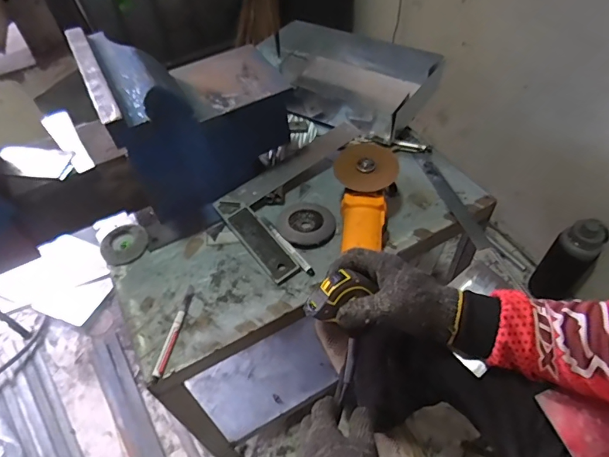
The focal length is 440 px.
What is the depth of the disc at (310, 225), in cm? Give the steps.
Edges: (275, 224), (336, 224)
Physical size ≈ 9.9 cm
Size in pixels = 336 − 275 = 61 px
Distance = focal length × physical size / size in pixels = 440 × 9.9 / 61 = 71.4 cm
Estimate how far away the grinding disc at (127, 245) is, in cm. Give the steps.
Edges: (100, 245), (148, 245)
Physical size ≈ 8.0 cm
Size in pixels = 148 − 100 = 48 px
Distance = focal length × physical size / size in pixels = 440 × 8.0 / 48 = 73.3 cm
